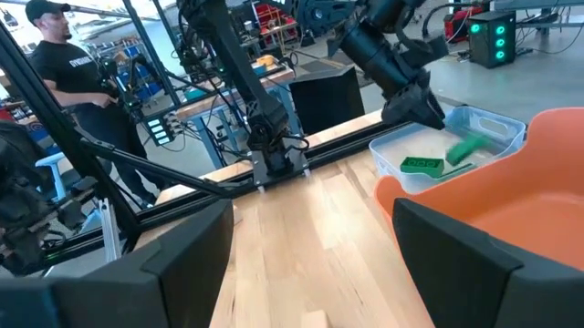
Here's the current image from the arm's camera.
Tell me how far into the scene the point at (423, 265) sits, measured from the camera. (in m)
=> About 0.089 metres.
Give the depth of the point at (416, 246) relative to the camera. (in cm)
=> About 9.3 centimetres.
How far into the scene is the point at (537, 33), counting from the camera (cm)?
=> About 321.4 centimetres.
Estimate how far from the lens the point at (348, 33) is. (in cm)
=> About 43.6 centimetres.
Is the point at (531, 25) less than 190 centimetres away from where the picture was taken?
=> No.
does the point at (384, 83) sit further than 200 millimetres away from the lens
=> Yes.
